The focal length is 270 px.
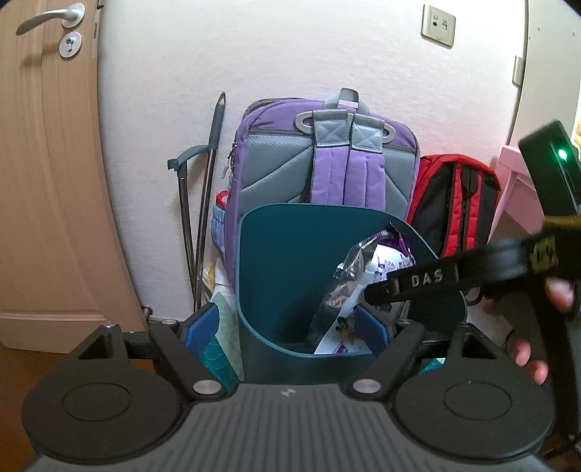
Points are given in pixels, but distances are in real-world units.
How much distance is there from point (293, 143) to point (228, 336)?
0.375 metres

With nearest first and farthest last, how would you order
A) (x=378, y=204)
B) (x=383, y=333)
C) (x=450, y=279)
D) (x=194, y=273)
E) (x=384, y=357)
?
1. (x=384, y=357)
2. (x=383, y=333)
3. (x=450, y=279)
4. (x=378, y=204)
5. (x=194, y=273)

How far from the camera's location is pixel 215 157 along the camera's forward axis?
535 mm

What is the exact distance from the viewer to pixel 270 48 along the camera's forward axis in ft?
1.415

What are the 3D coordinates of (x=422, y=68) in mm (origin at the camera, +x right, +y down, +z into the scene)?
(292, -373, 443)

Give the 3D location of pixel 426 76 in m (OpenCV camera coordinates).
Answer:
(0.304, -0.360, 0.453)

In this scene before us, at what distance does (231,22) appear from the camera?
39.4 cm

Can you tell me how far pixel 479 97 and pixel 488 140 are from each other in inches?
4.73

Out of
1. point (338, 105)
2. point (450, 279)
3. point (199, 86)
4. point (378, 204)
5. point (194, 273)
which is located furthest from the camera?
point (194, 273)

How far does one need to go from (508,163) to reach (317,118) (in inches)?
20.84

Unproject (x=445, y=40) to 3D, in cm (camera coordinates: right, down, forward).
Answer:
(34.9, -44.2, 39.4)

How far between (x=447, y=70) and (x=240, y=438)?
0.686m

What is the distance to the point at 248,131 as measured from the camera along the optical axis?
36.9 centimetres

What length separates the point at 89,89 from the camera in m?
0.354

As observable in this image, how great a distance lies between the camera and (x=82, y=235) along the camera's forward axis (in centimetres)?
51.3

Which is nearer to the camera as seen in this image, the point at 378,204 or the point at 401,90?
the point at 378,204

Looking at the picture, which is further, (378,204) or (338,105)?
(378,204)

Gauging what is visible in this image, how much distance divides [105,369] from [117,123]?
629 millimetres

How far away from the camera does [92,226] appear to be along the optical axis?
1.674 feet

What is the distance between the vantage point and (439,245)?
1.829 ft

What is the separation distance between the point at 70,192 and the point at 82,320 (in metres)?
0.440

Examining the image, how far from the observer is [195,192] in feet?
1.870

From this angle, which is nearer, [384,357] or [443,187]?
[384,357]
